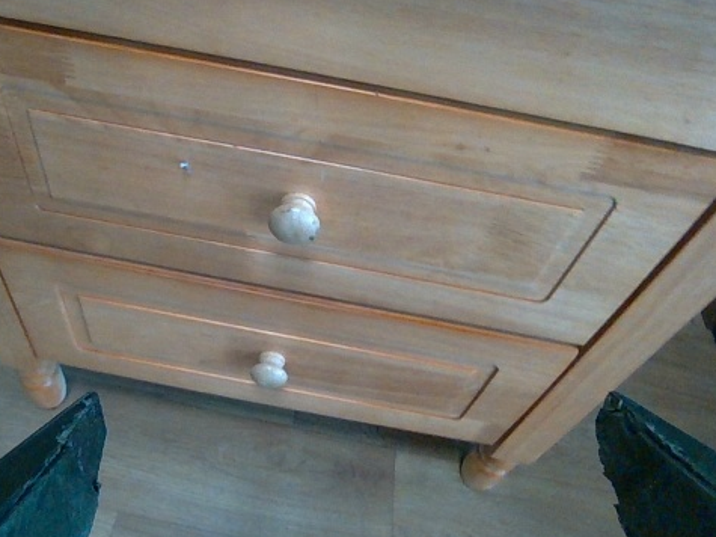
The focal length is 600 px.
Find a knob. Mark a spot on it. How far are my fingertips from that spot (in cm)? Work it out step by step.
Where the fingertips would meet: at (339, 407), depth ≈ 10.0 cm
Knob: at (296, 224), depth ≈ 28.9 cm
Ahead = object depth - fingertip depth = 28.9 - 10.0 = 18.9 cm
Right of the fingertips ≈ -0.6 cm
Down from the fingertips ≈ -4.6 cm
Distance = √(ahead² + right² + down²) = √(18.9² + (-0.6)² + (-4.6)²) = 19.5 cm
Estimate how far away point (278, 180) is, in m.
0.29
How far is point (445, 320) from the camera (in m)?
0.36
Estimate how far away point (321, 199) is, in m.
0.30
